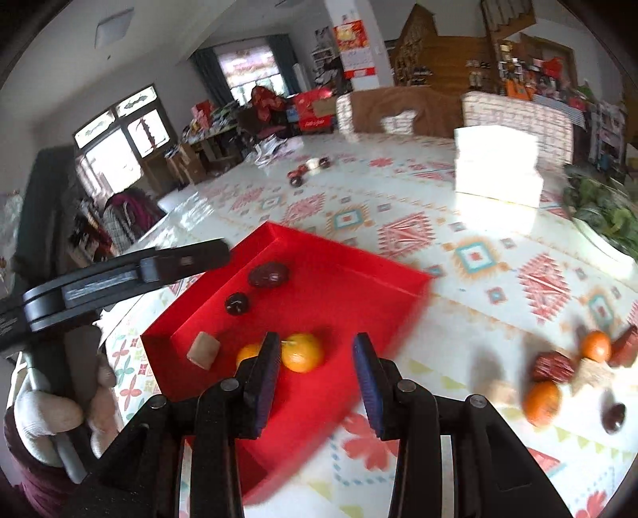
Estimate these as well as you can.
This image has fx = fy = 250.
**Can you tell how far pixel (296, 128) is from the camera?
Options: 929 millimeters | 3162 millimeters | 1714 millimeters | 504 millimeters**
3162 millimeters

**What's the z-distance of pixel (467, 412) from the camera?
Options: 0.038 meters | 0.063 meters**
0.063 meters

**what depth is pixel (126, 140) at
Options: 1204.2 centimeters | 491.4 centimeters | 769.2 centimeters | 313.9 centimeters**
313.9 centimeters

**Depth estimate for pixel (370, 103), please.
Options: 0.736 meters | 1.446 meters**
0.736 meters

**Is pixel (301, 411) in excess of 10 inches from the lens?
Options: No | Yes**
No

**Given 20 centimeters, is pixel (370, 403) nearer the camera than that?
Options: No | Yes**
Yes

